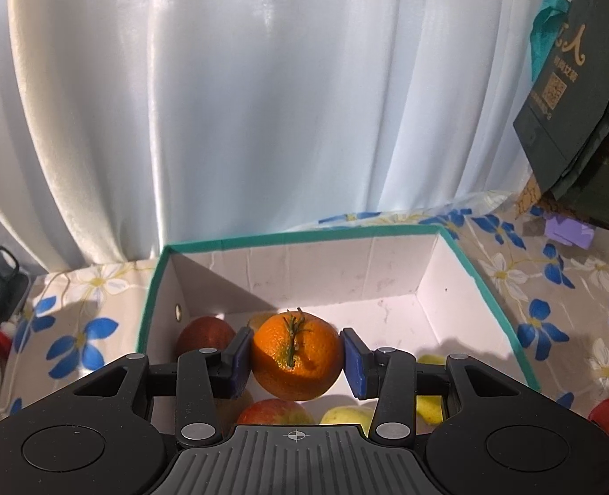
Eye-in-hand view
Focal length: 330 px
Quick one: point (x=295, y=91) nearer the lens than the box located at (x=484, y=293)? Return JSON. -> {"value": false}
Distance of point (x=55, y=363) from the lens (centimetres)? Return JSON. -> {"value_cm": 28.8}
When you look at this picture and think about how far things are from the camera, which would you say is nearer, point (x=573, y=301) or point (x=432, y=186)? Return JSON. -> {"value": "point (x=573, y=301)"}
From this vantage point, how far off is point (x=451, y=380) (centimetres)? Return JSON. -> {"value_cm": 8.1}
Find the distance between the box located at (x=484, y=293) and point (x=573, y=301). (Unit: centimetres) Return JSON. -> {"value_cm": 29.0}
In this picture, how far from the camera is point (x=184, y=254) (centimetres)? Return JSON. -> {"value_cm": 30.0}
